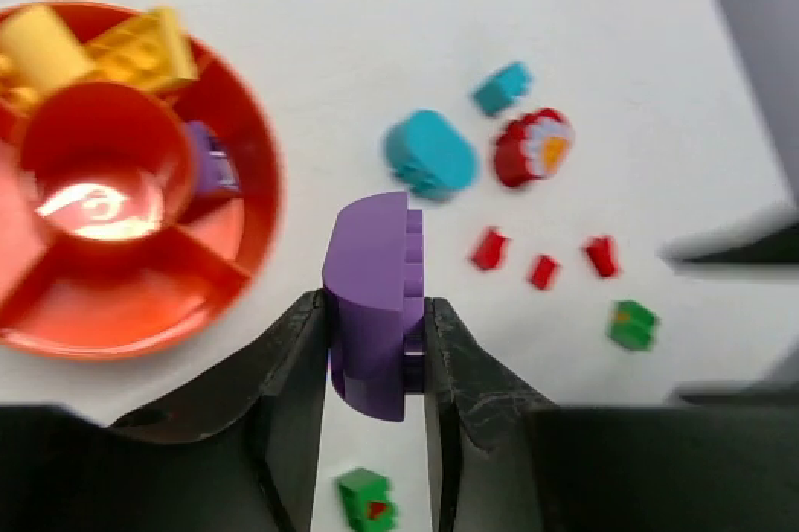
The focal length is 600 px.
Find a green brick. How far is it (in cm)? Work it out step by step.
Location: (632, 322)
Opposite edges: (627, 348), (639, 304)
Size in the image = √((639 - 627)² + (348 - 304)²) = 46 px
Real size ≈ 3.9 cm
Distance from the camera = focal length · real size / size in the image = 600 · 3.9 / 46 = 50.9 cm
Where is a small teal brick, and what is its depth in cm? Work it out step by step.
Location: (510, 83)
Opposite edges: (479, 106), (528, 70)
Size in the image = √((528 - 479)² + (106 - 70)²) = 61 px
Real size ≈ 4.5 cm
Distance from the camera = focal length · real size / size in the image = 600 · 4.5 / 61 = 44.3 cm
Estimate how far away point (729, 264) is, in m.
0.222
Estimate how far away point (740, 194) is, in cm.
61.3
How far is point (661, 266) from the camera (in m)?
0.539
